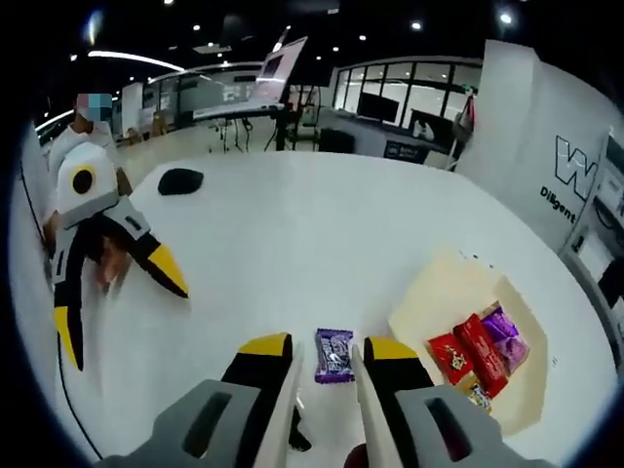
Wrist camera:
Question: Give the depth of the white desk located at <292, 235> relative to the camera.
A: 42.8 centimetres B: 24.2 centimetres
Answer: B

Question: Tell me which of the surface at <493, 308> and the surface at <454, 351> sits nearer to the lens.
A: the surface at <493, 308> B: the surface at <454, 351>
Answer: B

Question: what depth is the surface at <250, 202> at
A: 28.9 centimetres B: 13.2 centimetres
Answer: A

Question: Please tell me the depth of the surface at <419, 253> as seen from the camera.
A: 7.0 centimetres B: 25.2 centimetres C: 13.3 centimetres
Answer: B

